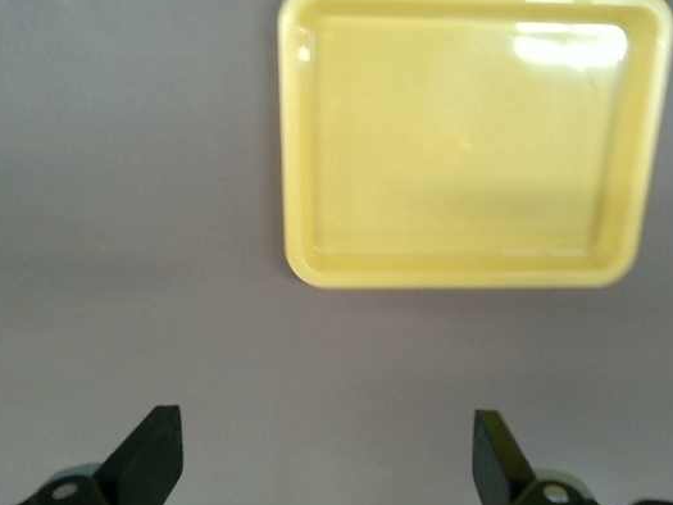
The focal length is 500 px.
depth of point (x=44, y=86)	0.444 m
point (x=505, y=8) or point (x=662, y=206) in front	Point (x=505, y=8)
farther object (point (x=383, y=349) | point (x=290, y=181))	Point (x=383, y=349)
